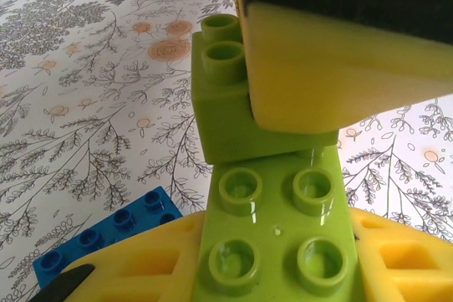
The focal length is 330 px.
Input: how much do we translate the arm in the plane perpendicular to the gripper's axis to target the square brick at (235, 103)
Output: left 0.3 inches / up 1.8 inches
Input: What's the distance from my viewpoint to the oblong green lego brick at (272, 227)?
Output: 2.6 inches
